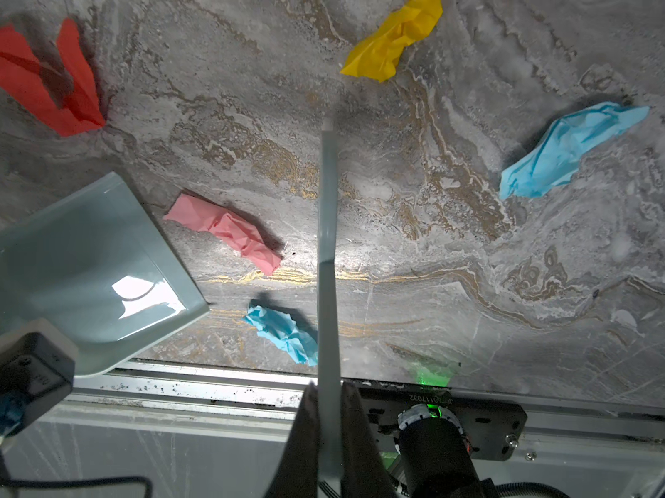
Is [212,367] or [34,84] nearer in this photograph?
[34,84]

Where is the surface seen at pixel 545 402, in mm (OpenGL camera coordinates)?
(221, -149, -297)

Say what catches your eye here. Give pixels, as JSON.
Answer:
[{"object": "brush handle", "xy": [327, 258]}]

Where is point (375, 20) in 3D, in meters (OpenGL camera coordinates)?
(0.028, 0.142, -0.183)

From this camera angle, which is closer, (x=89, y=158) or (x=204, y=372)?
(x=89, y=158)

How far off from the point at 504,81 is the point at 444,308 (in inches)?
6.86

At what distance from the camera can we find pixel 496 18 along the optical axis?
18.2 centimetres

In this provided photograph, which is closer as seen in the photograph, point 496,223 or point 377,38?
point 377,38

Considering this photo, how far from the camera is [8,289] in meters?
0.223

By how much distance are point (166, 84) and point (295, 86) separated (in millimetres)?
92

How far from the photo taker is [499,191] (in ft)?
0.705

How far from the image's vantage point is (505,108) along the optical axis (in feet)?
0.659

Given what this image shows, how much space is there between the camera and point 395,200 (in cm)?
22.4

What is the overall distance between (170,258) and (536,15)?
12.63 inches

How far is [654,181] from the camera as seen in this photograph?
0.218 m

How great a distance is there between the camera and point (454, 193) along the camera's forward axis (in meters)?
0.222

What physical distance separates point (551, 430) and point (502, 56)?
0.352 m

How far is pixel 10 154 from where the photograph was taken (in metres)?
0.214
